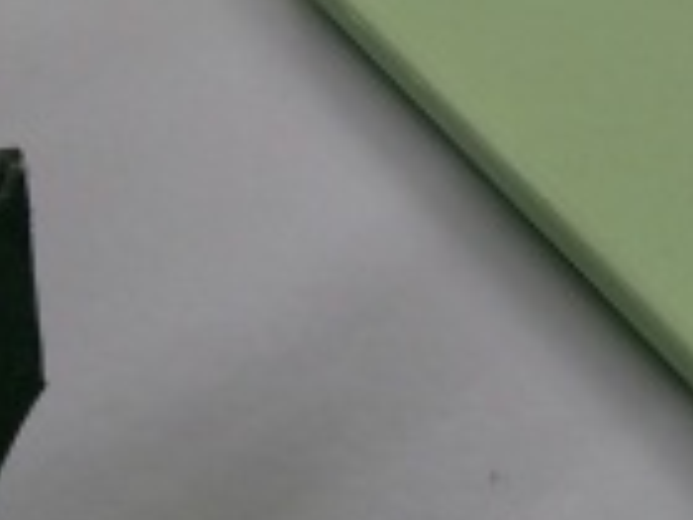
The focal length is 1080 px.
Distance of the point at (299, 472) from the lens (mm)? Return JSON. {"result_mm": 155}
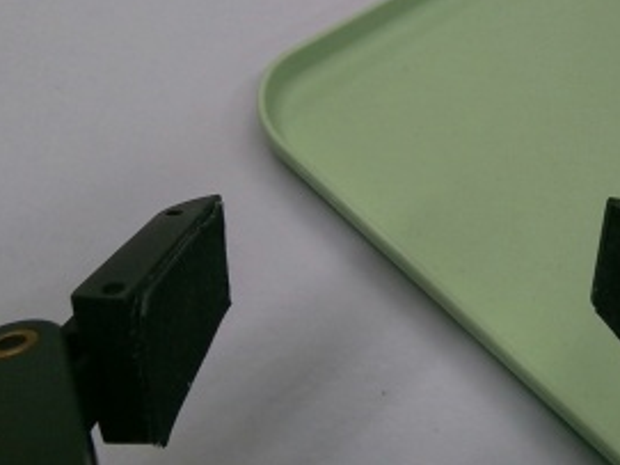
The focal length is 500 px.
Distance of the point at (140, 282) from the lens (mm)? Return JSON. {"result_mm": 70}
